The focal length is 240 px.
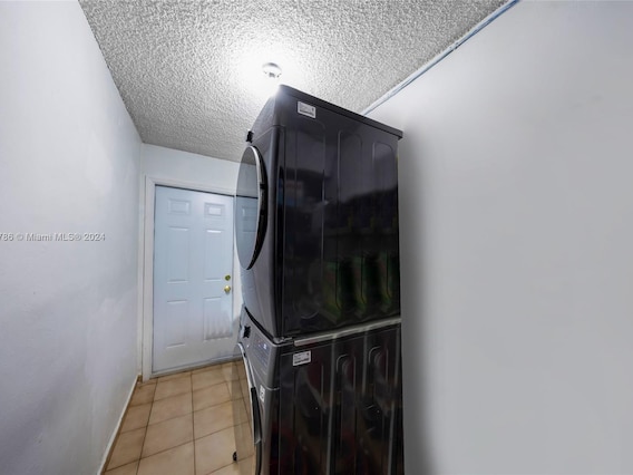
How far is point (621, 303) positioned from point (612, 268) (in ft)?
0.33

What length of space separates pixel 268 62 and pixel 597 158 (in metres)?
1.40

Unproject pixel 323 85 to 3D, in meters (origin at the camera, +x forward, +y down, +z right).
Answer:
(1.47, -0.92, 0.05)

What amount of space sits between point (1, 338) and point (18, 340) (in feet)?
0.24

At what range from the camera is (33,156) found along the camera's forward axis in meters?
0.80

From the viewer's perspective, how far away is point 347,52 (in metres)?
1.20

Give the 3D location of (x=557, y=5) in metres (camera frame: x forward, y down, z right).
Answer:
(0.81, -0.78, 0.81)

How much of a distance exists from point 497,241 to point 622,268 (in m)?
0.32

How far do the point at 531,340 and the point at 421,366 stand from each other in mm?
520

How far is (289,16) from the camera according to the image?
1.00 m

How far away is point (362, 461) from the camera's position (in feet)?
3.36

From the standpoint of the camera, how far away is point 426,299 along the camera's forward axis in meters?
1.21

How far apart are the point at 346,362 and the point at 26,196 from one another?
49.0 inches

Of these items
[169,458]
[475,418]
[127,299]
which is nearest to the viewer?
[475,418]

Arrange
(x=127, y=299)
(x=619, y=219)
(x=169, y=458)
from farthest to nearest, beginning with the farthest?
(x=127, y=299)
(x=169, y=458)
(x=619, y=219)

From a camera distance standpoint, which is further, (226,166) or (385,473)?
(226,166)

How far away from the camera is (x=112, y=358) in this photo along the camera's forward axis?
158 centimetres

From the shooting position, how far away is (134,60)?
50.7 inches

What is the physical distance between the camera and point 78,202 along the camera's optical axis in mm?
1103

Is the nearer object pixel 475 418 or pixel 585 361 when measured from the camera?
pixel 585 361

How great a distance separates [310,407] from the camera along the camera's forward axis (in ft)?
2.99

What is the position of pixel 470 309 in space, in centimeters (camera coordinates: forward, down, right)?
(103, 31, 66)

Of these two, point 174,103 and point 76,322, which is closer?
point 76,322
